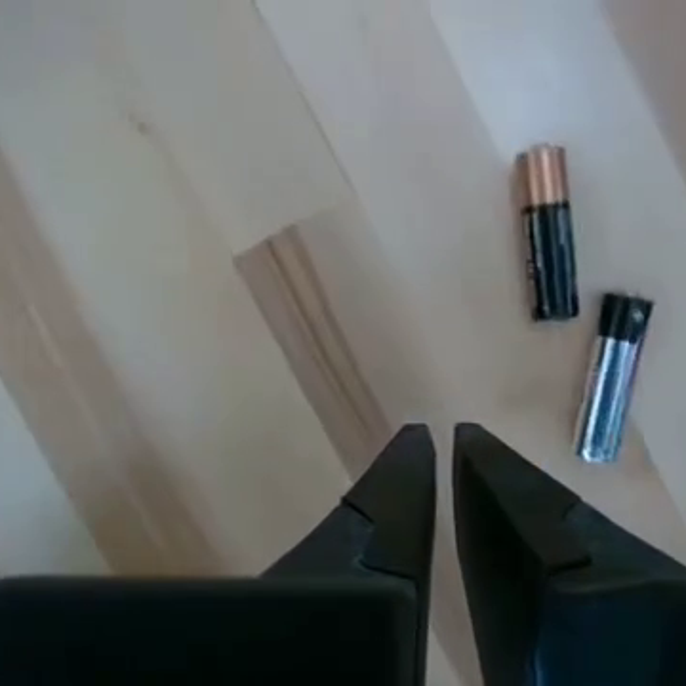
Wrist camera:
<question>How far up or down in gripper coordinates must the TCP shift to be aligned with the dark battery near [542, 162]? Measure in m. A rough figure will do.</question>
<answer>0.04 up</answer>
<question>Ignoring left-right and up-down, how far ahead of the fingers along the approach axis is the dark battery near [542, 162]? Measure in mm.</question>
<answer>87</answer>
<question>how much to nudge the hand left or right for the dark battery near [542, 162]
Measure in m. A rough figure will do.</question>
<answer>0.04 right</answer>
